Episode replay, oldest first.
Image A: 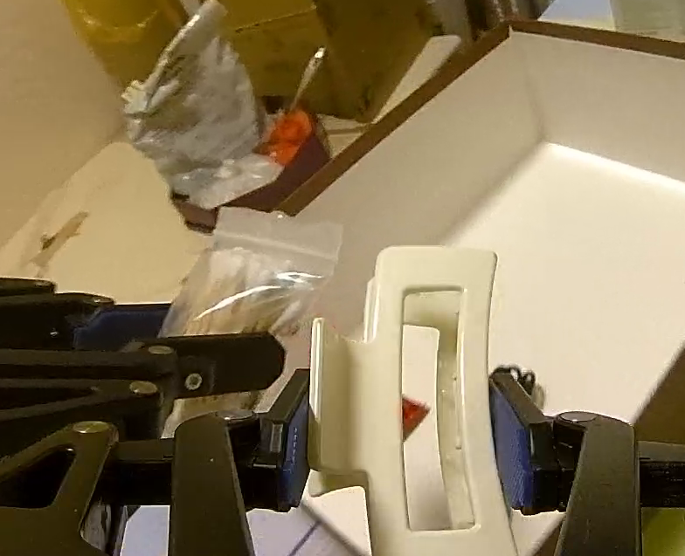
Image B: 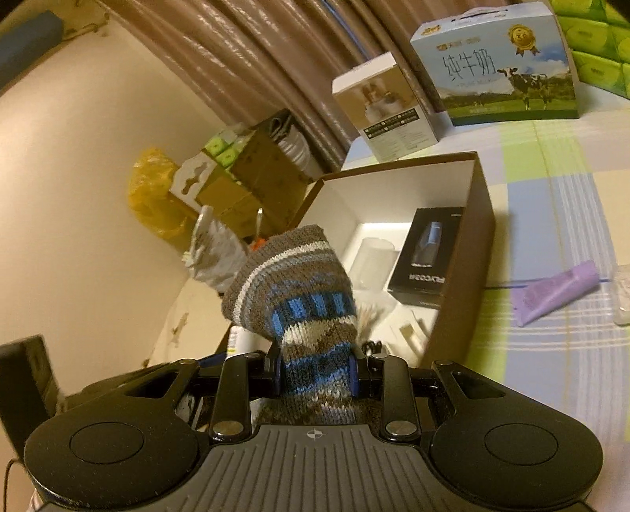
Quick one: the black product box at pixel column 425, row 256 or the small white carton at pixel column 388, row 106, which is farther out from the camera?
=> the small white carton
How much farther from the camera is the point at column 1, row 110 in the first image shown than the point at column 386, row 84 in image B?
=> 98cm
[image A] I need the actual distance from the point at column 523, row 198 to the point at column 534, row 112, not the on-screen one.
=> 8cm
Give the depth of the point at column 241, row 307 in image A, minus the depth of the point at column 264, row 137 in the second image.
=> -110cm
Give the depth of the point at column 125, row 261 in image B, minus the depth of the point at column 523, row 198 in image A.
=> 87cm
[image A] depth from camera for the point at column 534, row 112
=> 50cm
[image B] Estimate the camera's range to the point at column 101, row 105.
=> 115cm
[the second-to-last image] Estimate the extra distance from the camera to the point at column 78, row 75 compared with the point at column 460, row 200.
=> 104cm
